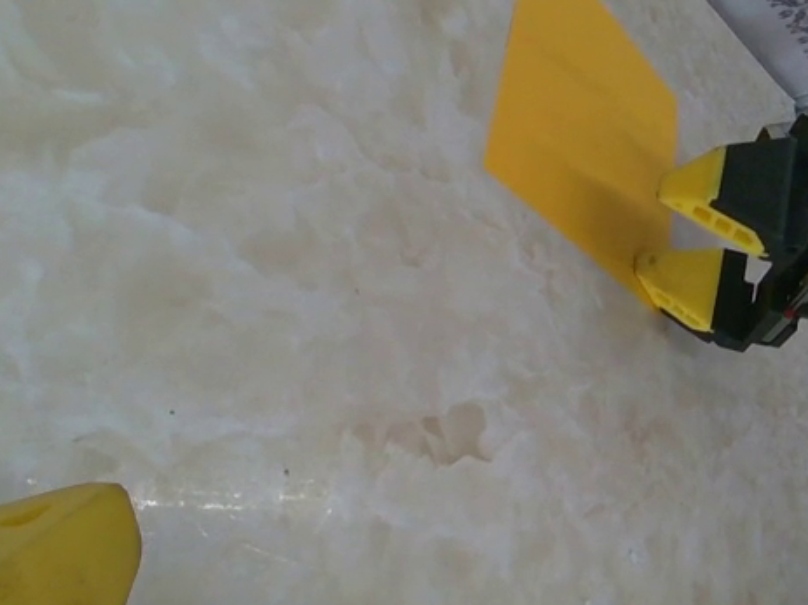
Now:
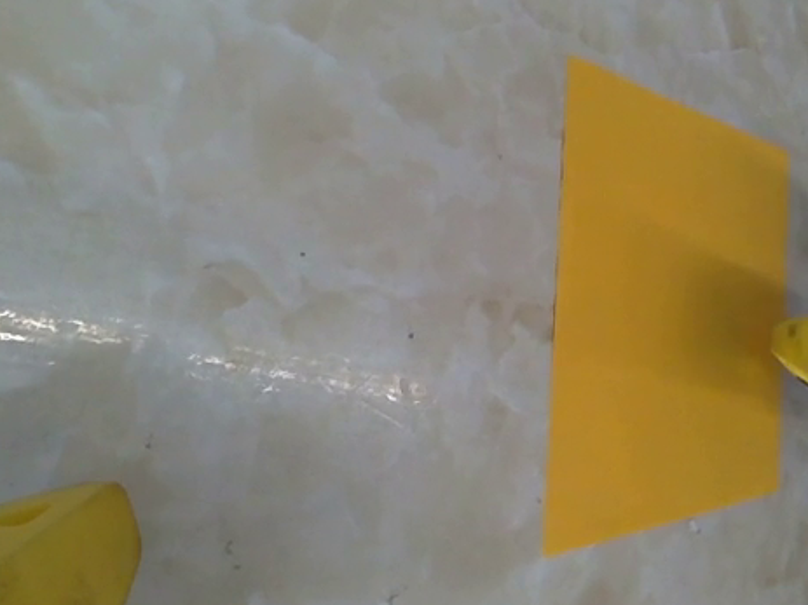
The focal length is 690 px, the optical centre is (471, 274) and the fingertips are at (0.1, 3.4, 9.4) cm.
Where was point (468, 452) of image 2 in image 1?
[354, 574]
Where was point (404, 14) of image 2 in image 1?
[252, 179]
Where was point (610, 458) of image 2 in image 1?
[497, 554]
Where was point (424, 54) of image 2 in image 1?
[275, 211]
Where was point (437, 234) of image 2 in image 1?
[303, 372]
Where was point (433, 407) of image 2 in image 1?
[315, 536]
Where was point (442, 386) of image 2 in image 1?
[322, 514]
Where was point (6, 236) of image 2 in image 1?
out of view
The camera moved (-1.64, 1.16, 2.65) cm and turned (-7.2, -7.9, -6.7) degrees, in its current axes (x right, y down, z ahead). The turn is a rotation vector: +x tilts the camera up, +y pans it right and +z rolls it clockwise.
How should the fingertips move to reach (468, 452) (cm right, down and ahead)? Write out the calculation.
Match in image 1: (354, 574)
Lens distortion: small
Without the rotation = (354, 574) rotated by (7.2, 7.9, 6.7) degrees = (426, 463)
Disparity in x = 426 - 468 = -42 px
Pixels from centre = 426 - 471 = -45 px
Depth = (focal length * move right - pixels from centre * move ahead) / disparity = (690 * (-1.64) - (-45) * 2.65) / (-42) = (-1131.6 - (-119.25)) / (-42) = -1012.35 / (-42) = 24.1 cm
Right of the camera = (x - centre x) * depth / focal length = (468 - 471) * 24.1 / 690 = -0.1 cm
Down from the camera = (y - centre y) * depth / focal length = (452 - 274) * 24.1 / 690 = 6.2 cm
Offset = (right, down, depth) - fingertips = (-0.1, 6.2, 24.1) - (0.1, 3.4, 9.4) = (-0.2, 2.8, 14.7) cm
Would the fingertips close on that exact spot? no
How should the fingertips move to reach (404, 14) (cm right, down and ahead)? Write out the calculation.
Match in image 1: (252, 179)
Lens distortion: small
Without the rotation = (252, 179) rotated by (7.2, 7.9, 6.7) degrees = (366, 74)
Disparity in y = 74 - 14 = 60 px
Pixels from centre = 74 - 274 = -200 px
Depth = (focal length * move down - pixels from centre * move ahead) / disparity = (690 * 1.16 - (-200) * 2.65) / 60 = (800.4 - (-530)) / 60 = 1330.4 / 60 = 22.2 cm
Right of the camera = (x - centre x) * depth / focal length = (404 - 471) * 22.2 / 690 = -2.2 cm
Down from the camera = (y - centre y) * depth / focal length = (14 - 274) * 22.2 / 690 = -8.4 cm
Offset = (right, down, depth) - fingertips = (-2.2, -8.4, 22.2) - (0.1, 3.4, 9.4) = (-2.3, -11.8, 12.8) cm
Would the fingertips close on that exact spot? no
